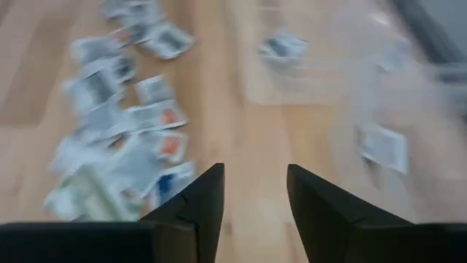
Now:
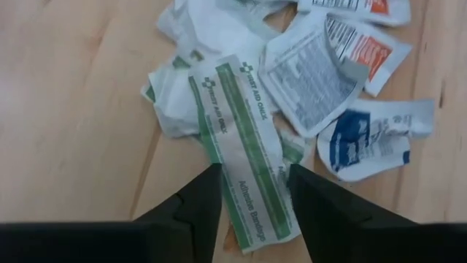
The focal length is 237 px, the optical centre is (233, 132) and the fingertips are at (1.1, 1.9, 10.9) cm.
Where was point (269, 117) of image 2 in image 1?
[116, 195]
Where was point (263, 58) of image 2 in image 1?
[109, 166]
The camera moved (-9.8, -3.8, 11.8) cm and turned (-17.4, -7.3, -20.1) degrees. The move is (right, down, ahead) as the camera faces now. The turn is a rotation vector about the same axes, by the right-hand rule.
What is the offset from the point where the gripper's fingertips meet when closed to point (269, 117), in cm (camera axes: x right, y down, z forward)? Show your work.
Match in image 1: (116, 195)
Lens distortion: small
With the camera's turn undone = (116, 195) rotated by (17.4, 7.3, 20.1) degrees = (151, 86)
Parallax in x = 151 - 269 = -118 px
Pixels from centre = 151 - 233 = -82 px
Depth = (focal length * move right - pixels from centre * move ahead) / parallax = (237 * (-9.8) - (-82) * 11.8) / (-118) = (-2322.6 - (-967.6)) / (-118) = -1355 / (-118) = 11.5 cm
Right of the camera = (x - centre x) * depth / focal length = (269 - 233) * 11.5 / 237 = 1.7 cm
Down from the camera = (y - centre y) * depth / focal length = (117 - 132) * 11.5 / 237 = -0.7 cm
Offset = (right, down, depth) - fingertips = (1.7, -0.7, 11.5) - (1.1, 1.9, 10.9) = (0.6, -2.6, 0.6) cm
If I closed now, would that point be between the fingertips? no
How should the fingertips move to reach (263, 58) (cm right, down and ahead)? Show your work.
Match in image 1: (109, 166)
Lens distortion: small
With the camera's turn undone = (109, 166) rotated by (17.4, 7.3, 20.1) degrees = (150, 56)
Parallax in x = 150 - 263 = -113 px
Pixels from centre = 150 - 233 = -83 px
Depth = (focal length * move right - pixels from centre * move ahead) / parallax = (237 * (-9.8) - (-83) * 11.8) / (-113) = (-2322.6 - (-979.4)) / (-113) = -1343.2 / (-113) = 11.9 cm
Right of the camera = (x - centre x) * depth / focal length = (263 - 233) * 11.9 / 237 = 1.5 cm
Down from the camera = (y - centre y) * depth / focal length = (58 - 132) * 11.9 / 237 = -3.7 cm
Offset = (right, down, depth) - fingertips = (1.5, -3.7, 11.9) - (1.1, 1.9, 10.9) = (0.4, -5.6, 1.0) cm
If I closed now, would that point be between the fingertips? no
